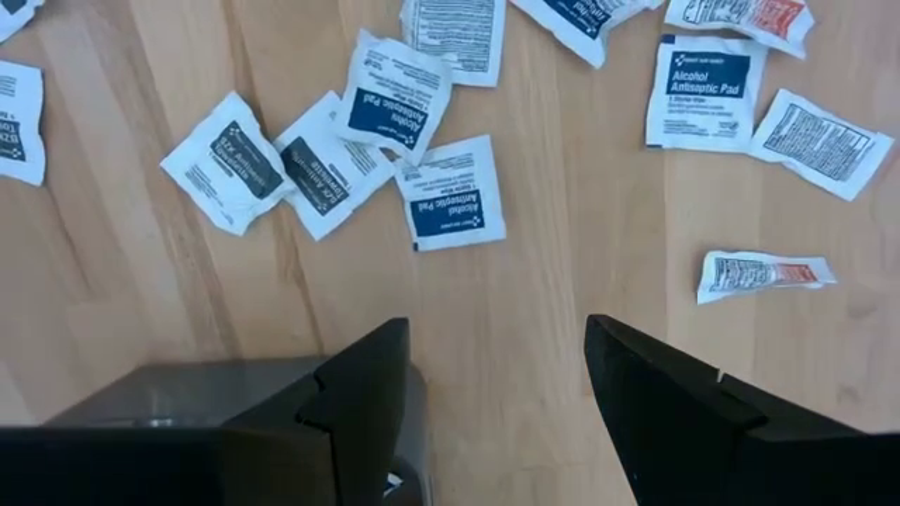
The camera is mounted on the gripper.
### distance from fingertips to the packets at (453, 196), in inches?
4.8 in

